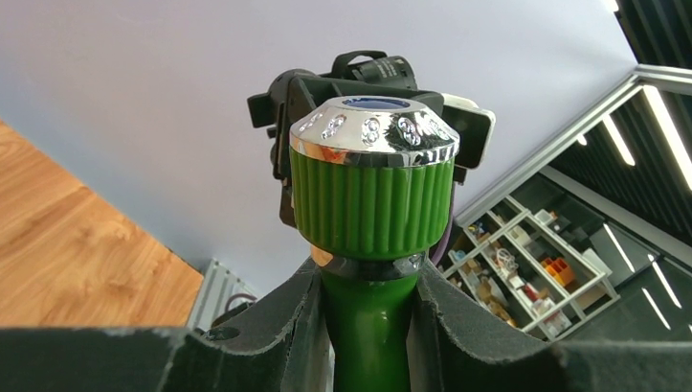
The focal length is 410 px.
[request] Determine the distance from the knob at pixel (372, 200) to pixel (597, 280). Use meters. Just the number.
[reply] 4.809
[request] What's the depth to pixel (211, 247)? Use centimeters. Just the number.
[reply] 86.1
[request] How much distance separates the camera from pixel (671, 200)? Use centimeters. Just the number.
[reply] 374.0
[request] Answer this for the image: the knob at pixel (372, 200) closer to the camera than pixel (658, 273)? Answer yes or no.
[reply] yes
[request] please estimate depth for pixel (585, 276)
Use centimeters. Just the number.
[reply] 419.6
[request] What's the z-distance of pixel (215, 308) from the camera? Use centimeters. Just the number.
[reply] 76.8
